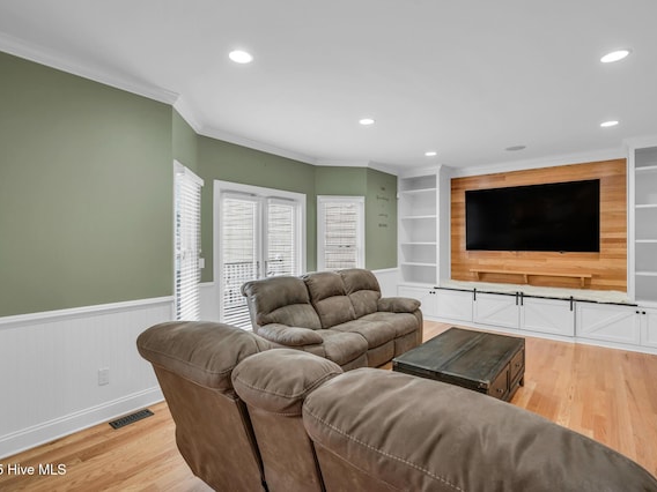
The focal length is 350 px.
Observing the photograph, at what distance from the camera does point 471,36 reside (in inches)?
86.0

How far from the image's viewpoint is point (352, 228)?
5.58 metres

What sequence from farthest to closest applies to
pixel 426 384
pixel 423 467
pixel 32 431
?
pixel 32 431
pixel 426 384
pixel 423 467

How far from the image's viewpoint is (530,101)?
10.5 feet

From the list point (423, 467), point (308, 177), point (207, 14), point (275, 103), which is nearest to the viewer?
point (423, 467)

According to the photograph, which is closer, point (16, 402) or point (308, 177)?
point (16, 402)

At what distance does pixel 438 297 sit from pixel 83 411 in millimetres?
4979

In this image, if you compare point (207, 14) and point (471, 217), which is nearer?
point (207, 14)

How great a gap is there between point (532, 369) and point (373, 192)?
3306 mm

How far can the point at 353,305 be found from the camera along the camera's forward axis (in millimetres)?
4287

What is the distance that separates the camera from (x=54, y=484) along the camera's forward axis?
6.62ft

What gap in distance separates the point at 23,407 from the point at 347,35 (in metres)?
3.18

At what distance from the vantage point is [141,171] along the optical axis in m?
2.93

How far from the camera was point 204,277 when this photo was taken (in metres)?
3.98

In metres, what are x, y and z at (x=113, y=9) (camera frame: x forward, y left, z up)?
(1.96, 1.18, 1.30)

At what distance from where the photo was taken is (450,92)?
303 cm

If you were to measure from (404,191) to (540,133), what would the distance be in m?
2.60

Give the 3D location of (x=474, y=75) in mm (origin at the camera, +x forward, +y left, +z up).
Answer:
(2705, -1121, 1305)

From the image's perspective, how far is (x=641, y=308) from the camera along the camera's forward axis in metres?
4.28

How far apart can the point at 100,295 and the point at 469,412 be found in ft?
9.21

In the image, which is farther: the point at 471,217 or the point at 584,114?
the point at 471,217

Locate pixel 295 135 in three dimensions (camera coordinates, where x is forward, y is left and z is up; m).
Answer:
(4.25, 0.39, 1.32)

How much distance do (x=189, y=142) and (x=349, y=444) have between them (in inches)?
139
